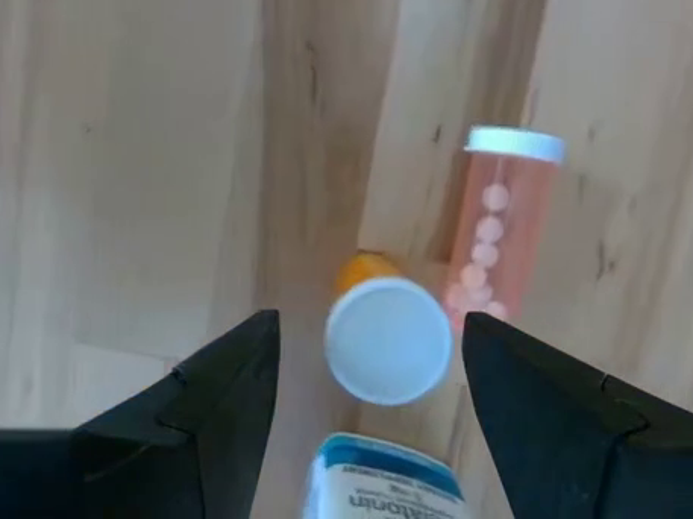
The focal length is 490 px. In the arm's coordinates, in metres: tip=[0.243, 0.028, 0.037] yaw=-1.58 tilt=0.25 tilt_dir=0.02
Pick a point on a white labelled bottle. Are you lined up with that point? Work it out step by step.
White labelled bottle: at (378, 481)
Spot straight below the gripper: (381, 333)
Offset right in the image ≈ 0.001 m
Offset up in the image ≈ -0.052 m
Image right, in the arm's axes = (cos(yaw), sin(yaw)) = (cos(-1.58), sin(-1.58)) = (-0.009, -1.000)
Image up, in the arm's axes = (-sin(yaw), cos(yaw)) = (1.000, -0.009)
Move = offset right × image right + offset up × image up = 0.001 × (-0.009, -1.000) + (-0.052) × (1.000, -0.009) = (-0.052, -0.001) m
Target = tip + move = (0.243, 0.028) + (-0.052, -0.001) = (0.191, 0.027) m
Length of the move = √((-0.052)² + (-0.001)²) = 0.052 m
Lined up (within 0.02 m)? 0.052 ≥ 0.02, so no
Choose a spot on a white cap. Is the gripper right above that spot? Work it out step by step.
White cap: at (385, 342)
Spot straight below the gripper: (381, 333)
Offset right in the image ≈ 0.001 m
Offset up in the image ≈ -0.002 m
Image right, in the arm's axes = (cos(yaw), sin(yaw)) = (cos(-1.58), sin(-1.58)) = (-0.009, -1.000)
Image up, in the arm's axes = (-sin(yaw), cos(yaw)) = (1.000, -0.009)
Move = offset right × image right + offset up × image up = 0.001 × (-0.009, -1.000) + (-0.002) × (1.000, -0.009) = (-0.002, -0.001) m
Target = tip + move = (0.243, 0.028) + (-0.002, -0.001) = (0.241, 0.027) m
Length of the move = √((-0.002)² + (-0.001)²) = 0.002 m
Lined up (within 0.02 m)? 0.002 < 0.02, so yes
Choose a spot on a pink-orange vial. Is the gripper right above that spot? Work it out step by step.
Pink-orange vial: at (492, 231)
Spot straight below the gripper: (381, 333)
Offset right in the image ≈ 0.039 m
Offset up in the image ≈ 0.020 m
Image right, in the arm's axes = (cos(yaw), sin(yaw)) = (cos(-1.58), sin(-1.58)) = (-0.009, -1.000)
Image up, in the arm's axes = (-sin(yaw), cos(yaw)) = (1.000, -0.009)
Move = offset right × image right + offset up × image up = 0.039 × (-0.009, -1.000) + 0.020 × (1.000, -0.009) = (0.020, -0.039) m
Target = tip + move = (0.243, 0.028) + (0.020, -0.039) = (0.263, -0.011) m
Length of the move = √(0.020² + (-0.039)²) = 0.044 m
Lined up (within 0.02 m)? 0.044 ≥ 0.02, so no
